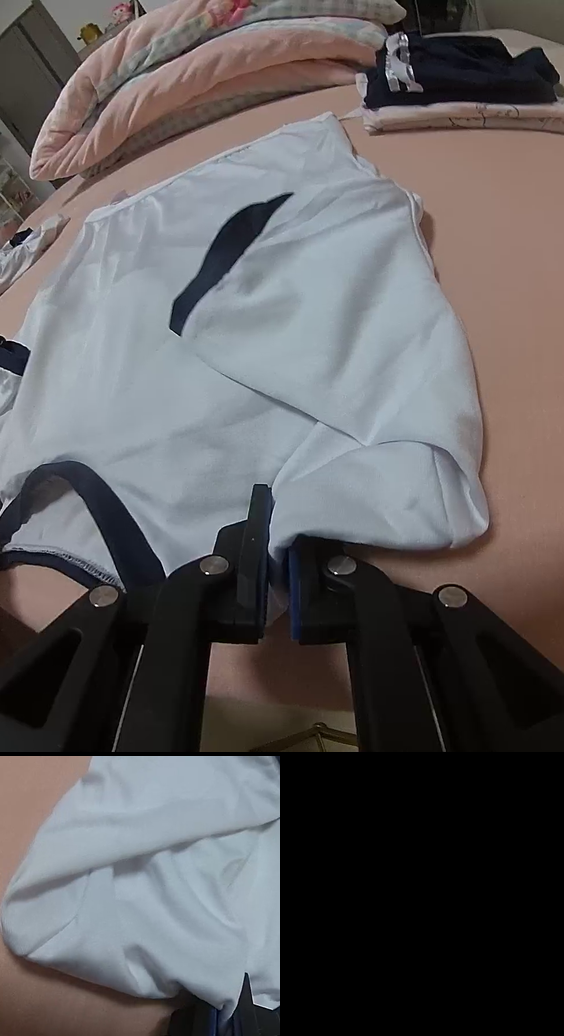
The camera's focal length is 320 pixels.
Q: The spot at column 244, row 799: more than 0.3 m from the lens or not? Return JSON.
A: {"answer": false}
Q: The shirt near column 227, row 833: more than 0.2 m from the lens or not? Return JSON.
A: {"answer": false}
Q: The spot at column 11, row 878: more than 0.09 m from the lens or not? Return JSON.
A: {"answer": true}
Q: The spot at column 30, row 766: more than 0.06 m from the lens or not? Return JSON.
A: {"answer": true}
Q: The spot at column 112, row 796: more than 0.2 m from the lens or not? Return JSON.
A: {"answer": false}
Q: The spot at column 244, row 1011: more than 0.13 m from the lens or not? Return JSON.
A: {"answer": false}
